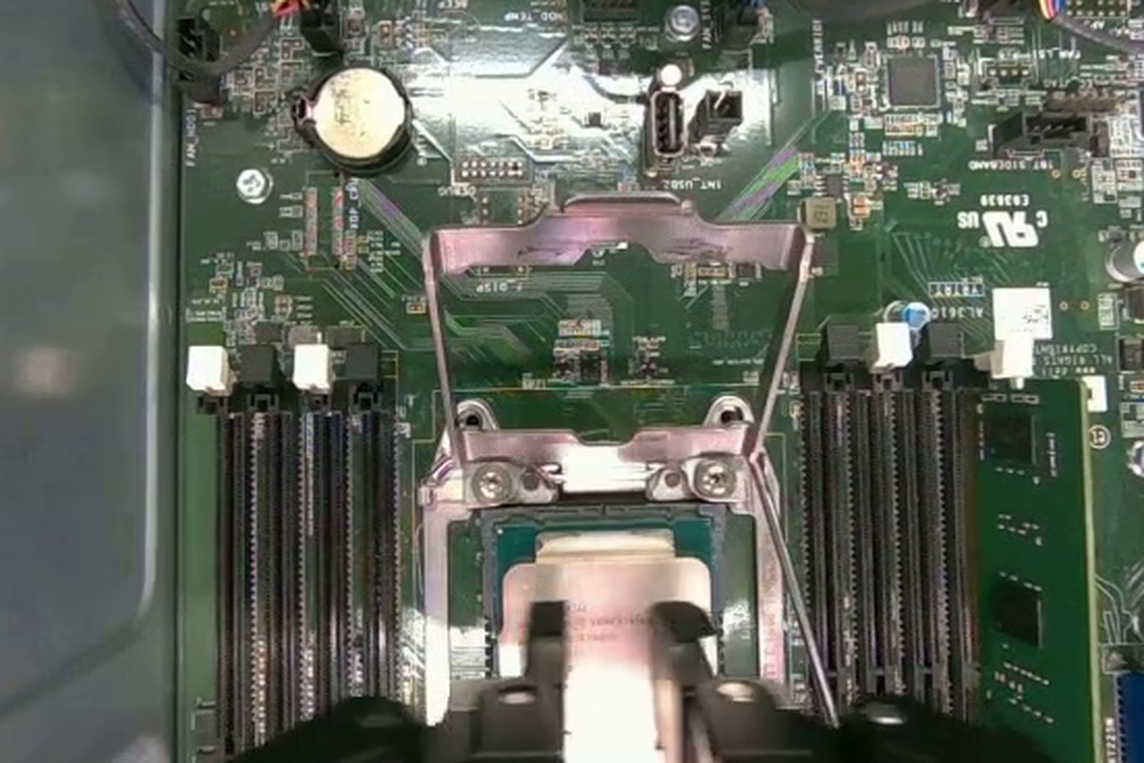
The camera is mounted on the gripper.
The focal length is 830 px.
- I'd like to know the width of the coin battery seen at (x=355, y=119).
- It measures about 2.2 centimetres.
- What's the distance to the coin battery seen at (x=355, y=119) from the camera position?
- 17.4 centimetres or so.
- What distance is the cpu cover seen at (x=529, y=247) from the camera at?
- 17.7 centimetres or so.
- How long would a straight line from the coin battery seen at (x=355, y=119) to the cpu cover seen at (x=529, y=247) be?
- I'd say 4.6 centimetres.
